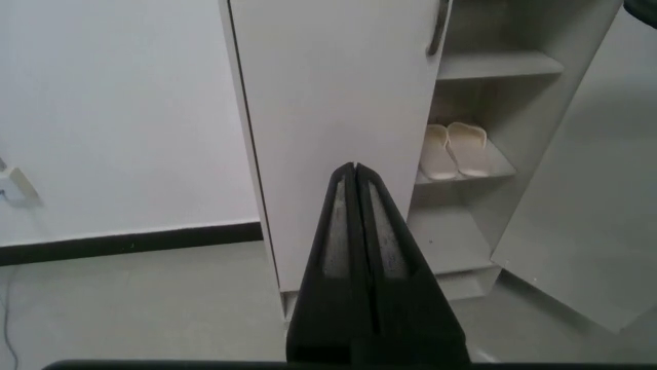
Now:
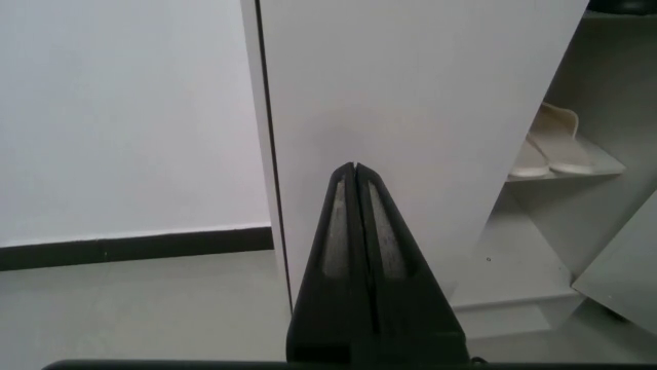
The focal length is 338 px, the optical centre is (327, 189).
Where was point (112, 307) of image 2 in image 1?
[141, 287]
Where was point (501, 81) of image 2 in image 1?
[396, 126]
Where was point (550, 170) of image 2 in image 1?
[460, 173]
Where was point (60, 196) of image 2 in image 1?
[99, 200]
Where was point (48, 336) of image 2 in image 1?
[94, 309]
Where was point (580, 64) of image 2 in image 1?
[491, 93]
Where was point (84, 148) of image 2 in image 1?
[120, 163]
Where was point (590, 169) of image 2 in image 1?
[487, 172]
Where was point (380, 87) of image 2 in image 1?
[321, 132]
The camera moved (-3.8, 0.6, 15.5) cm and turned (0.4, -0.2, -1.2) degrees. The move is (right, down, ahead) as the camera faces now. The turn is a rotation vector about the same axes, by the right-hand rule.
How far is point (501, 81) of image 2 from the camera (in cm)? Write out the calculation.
Same point in image 1: (396, 126)
Lens distortion: small
With the camera's turn undone = (396, 126) rotated by (-0.4, 0.2, 1.2) degrees = (398, 130)
Disparity in x = 398 − 501 = -103 px
Pixels from centre = 398 − 327 = 71 px
Depth = (focal length × move right − pixels from centre × move ahead) ÷ disparity = (338 × (-3.8) − 71 × 15.5) ÷ (-103) = (-1284.4 − 1100.5) ÷ (-103) = -2384.9 ÷ (-103) = 23.2 cm
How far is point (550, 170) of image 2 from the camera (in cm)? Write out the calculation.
Same point in image 1: (460, 173)
Lens distortion: small
With the camera's turn undone = (460, 173) rotated by (-0.4, 0.2, 1.2) degrees = (462, 178)
Disparity in x = 462 − 550 = -88 px
Pixels from centre = 462 − 327 = 135 px
Depth = (focal length × move right − pixels from centre × move ahead) ÷ disparity = (338 × (-3.8) − 135 × 15.5) ÷ (-88) = (-1284.4 − 2092.5) ÷ (-88) = -3376.9 ÷ (-88) = 38.4 cm
